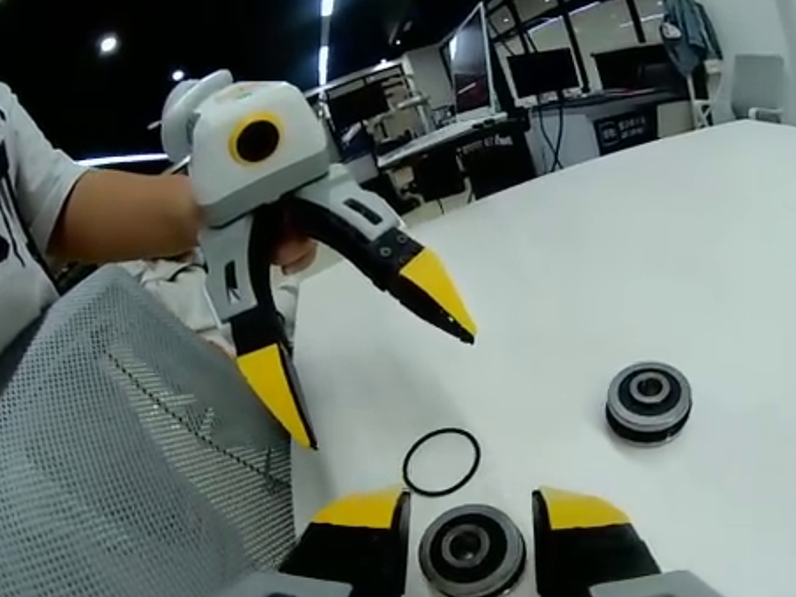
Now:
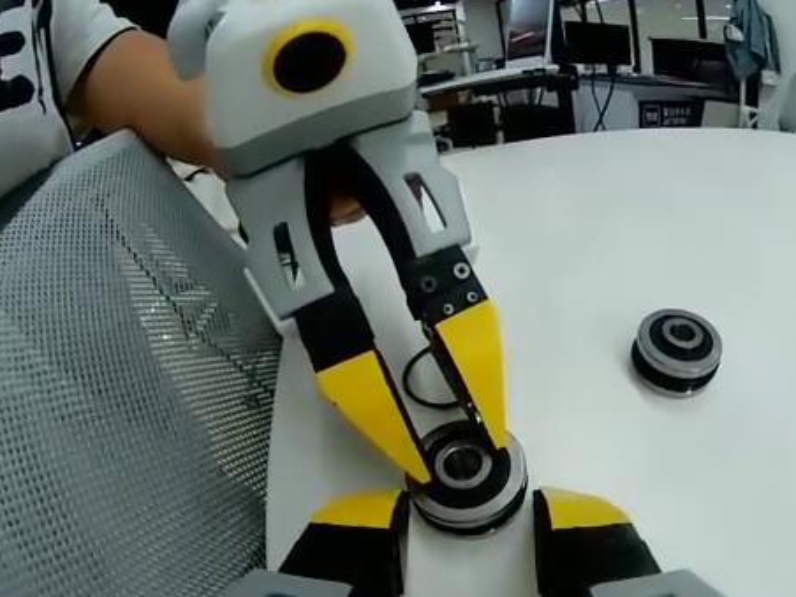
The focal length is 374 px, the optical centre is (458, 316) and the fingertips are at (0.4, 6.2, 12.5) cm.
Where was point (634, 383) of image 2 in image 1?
[612, 441]
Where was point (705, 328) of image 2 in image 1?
[672, 376]
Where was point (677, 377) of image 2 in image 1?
[651, 431]
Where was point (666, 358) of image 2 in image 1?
[638, 417]
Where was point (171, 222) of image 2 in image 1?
[167, 349]
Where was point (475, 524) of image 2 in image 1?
[483, 593]
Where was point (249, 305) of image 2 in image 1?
[254, 417]
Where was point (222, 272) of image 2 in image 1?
[224, 388]
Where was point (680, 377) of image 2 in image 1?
[655, 430]
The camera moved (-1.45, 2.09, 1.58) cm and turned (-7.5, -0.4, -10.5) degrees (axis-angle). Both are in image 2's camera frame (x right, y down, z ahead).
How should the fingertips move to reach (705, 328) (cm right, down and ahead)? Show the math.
In image 1: (672, 376)
Lens distortion: too large to triangulate
Estimated depth ≈ 14.6 cm
Right of the camera ≈ 11.4 cm
Down from the camera ≈ 0.5 cm
Offset = (right, down, depth) − fingertips = (11.4, 0.5, 14.6) − (0.4, 6.2, 12.5) = (11.0, -5.7, 2.1) cm
Would closing now pinch that exact spot? no
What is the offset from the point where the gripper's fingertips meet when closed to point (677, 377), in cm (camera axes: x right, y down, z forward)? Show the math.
In image 1: (651, 431)
Lens distortion: too large to triangulate
Estimated depth ≈ 13.6 cm
Right of the camera ≈ 9.1 cm
Down from the camera ≈ 2.6 cm
Offset = (right, down, depth) − fingertips = (9.1, 2.6, 13.6) − (0.4, 6.2, 12.5) = (8.7, -3.6, 1.1) cm
Would closing now pinch that exact spot? no
